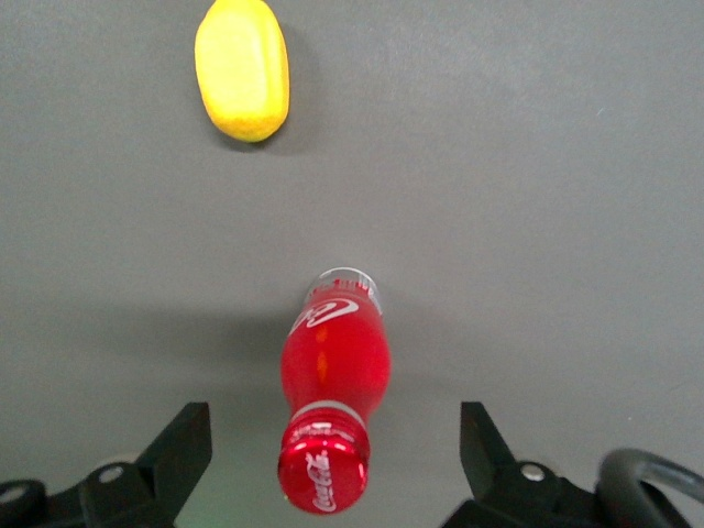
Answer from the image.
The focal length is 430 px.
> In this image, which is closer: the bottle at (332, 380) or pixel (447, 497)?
the bottle at (332, 380)
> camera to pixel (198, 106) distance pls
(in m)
roughly 0.273m
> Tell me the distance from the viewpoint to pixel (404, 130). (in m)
roughly 0.281m
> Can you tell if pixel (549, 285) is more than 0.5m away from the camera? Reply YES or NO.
NO
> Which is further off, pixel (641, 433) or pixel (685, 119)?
pixel (641, 433)
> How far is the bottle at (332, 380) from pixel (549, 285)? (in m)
roughly 0.214m
